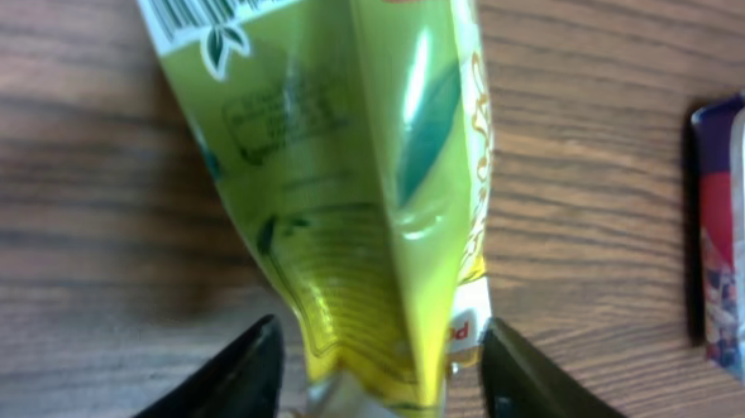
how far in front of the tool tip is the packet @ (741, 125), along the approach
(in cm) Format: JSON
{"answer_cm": 8.2}
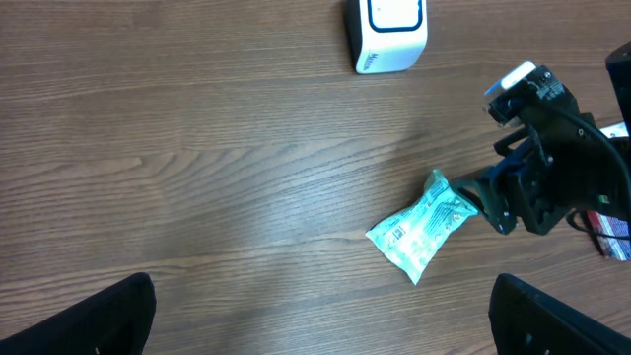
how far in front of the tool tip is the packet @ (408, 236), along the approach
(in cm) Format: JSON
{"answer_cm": 25.9}
